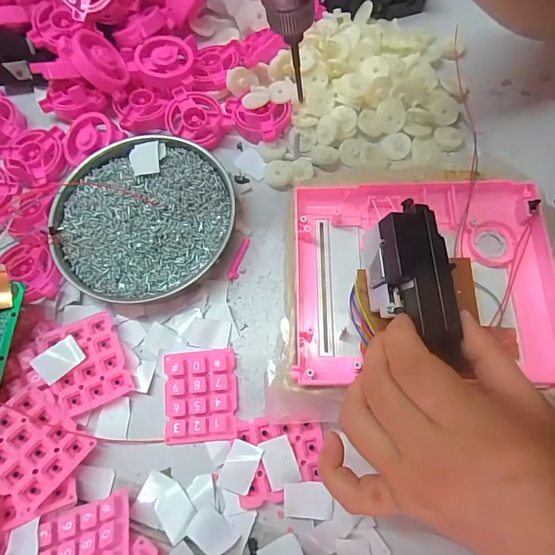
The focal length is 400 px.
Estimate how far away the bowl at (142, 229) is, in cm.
30.2
